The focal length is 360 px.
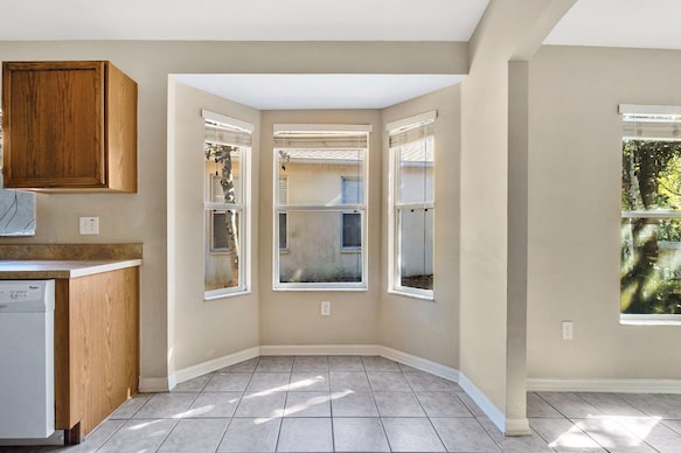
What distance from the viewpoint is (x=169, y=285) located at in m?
2.45

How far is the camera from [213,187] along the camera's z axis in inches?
114

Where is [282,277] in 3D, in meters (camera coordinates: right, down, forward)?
(-0.53, 0.46, 3.20)

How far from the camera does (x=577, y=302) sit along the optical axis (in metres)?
2.49

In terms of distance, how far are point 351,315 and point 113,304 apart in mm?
1807

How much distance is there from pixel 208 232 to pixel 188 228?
23cm

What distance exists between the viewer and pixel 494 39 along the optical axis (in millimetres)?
2082

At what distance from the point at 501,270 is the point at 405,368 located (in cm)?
128

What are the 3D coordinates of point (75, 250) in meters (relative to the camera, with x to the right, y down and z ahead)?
(-1.81, 0.16, 2.40)

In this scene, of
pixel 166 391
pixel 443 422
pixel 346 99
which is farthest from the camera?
pixel 346 99

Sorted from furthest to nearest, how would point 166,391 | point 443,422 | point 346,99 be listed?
point 346,99
point 166,391
point 443,422

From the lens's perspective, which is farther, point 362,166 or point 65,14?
point 362,166

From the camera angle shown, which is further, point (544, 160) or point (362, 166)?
point (362, 166)

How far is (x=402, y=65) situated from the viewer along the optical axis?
250cm

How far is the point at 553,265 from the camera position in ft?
8.14

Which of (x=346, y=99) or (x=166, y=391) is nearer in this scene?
(x=166, y=391)

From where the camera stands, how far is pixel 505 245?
1.94 meters

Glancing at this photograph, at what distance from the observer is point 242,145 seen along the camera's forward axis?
2.99 meters

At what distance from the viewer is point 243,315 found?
3.00 metres

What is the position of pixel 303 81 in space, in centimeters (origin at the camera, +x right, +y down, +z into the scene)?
(-27, -104, 257)

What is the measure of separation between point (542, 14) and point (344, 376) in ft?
8.10

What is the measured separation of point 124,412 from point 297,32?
264 centimetres

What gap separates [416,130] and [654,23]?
5.13 ft
